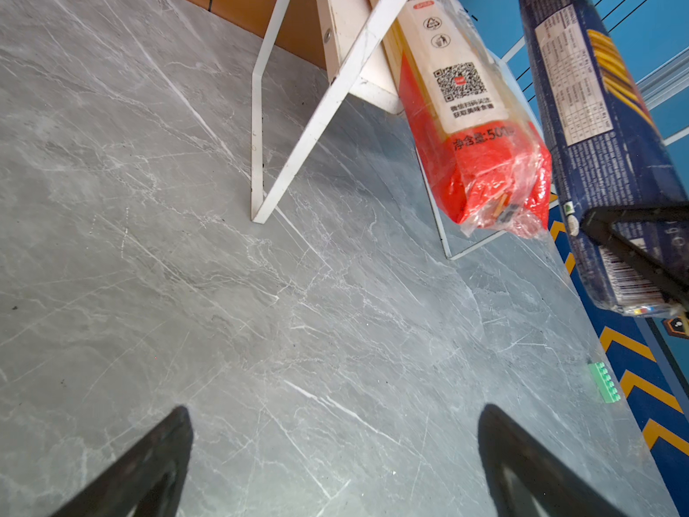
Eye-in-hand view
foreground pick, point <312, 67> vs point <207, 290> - point <207, 290>
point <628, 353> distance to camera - 0.616 meters
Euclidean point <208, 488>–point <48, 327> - 0.138 meters
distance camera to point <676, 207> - 0.179 meters
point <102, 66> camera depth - 0.263 meters
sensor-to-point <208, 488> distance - 0.190 meters
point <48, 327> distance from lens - 0.178 meters
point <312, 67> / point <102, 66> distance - 0.269 meters
